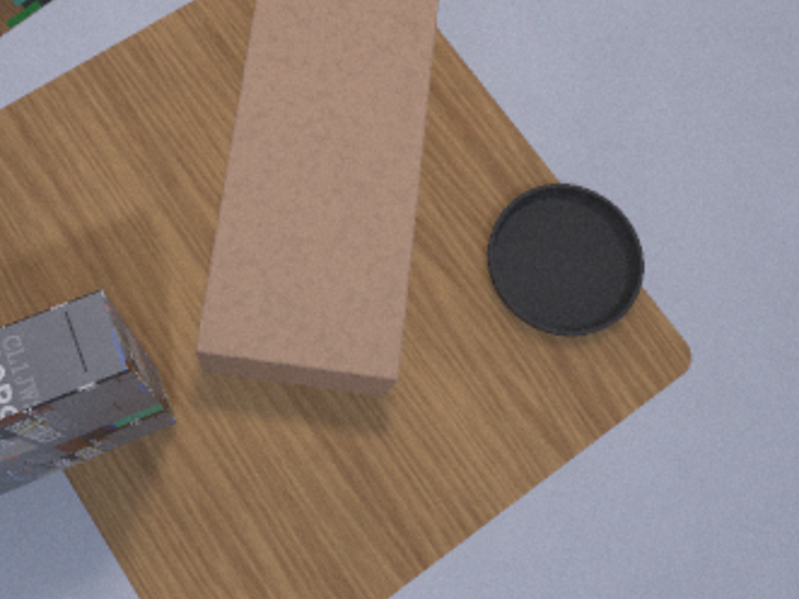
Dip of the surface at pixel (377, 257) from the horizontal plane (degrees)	0
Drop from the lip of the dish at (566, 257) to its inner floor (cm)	1.0
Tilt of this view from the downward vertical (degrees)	15
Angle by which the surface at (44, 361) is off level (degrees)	0
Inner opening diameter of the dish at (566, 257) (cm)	7.4
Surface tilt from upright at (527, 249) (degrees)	90
